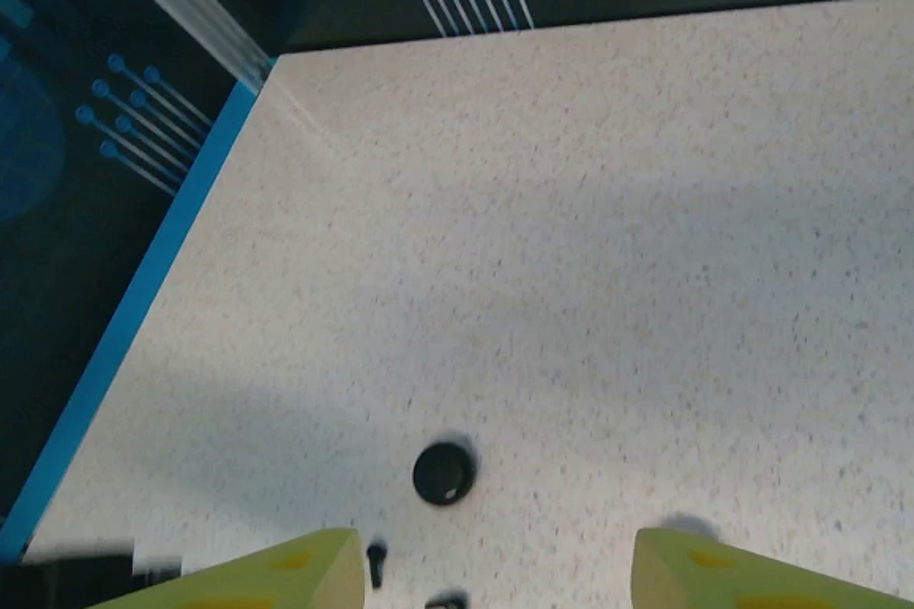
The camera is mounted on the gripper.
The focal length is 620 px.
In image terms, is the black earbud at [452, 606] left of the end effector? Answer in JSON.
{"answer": true}
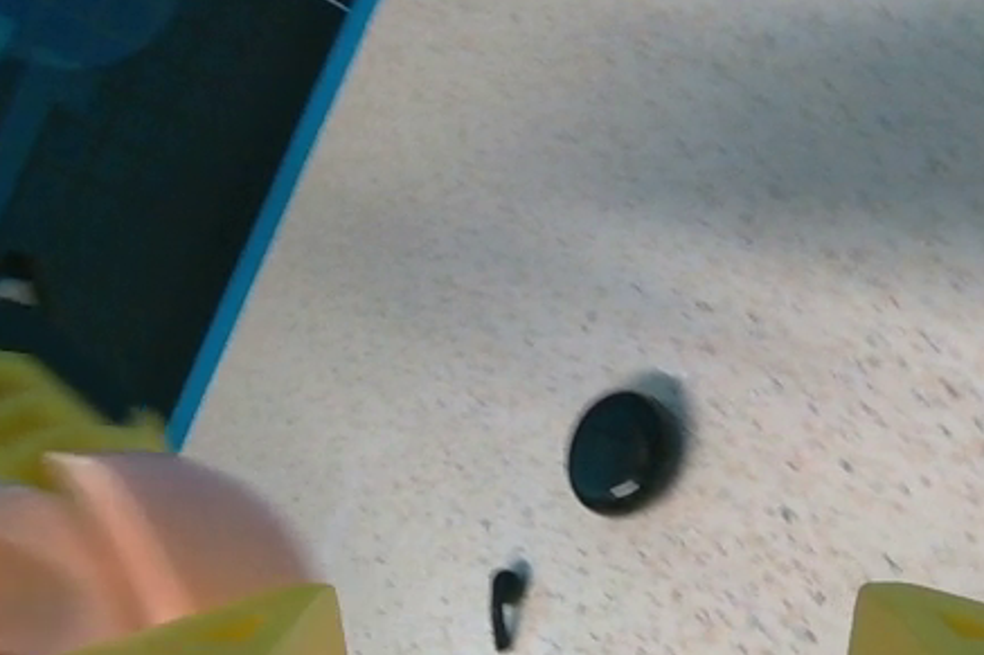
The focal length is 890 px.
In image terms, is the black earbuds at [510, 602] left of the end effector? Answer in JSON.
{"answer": true}
